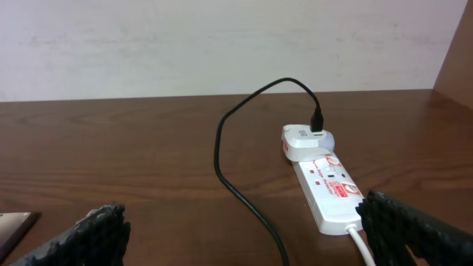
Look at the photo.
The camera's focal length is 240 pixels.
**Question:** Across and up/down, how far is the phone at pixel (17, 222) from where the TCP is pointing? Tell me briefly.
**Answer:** About 10.0in left and 5.5in down.

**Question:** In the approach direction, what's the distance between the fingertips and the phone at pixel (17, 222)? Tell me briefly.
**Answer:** About 5.3in along the axis.

